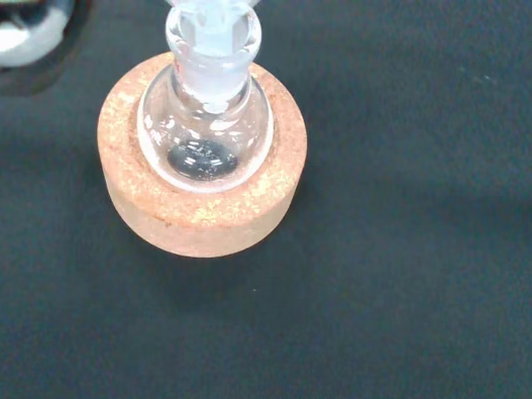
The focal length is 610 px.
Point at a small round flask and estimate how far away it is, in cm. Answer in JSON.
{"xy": [205, 121], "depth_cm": 21.0}
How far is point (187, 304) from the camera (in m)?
0.235
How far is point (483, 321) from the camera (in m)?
0.246
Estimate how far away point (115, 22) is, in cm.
28.1
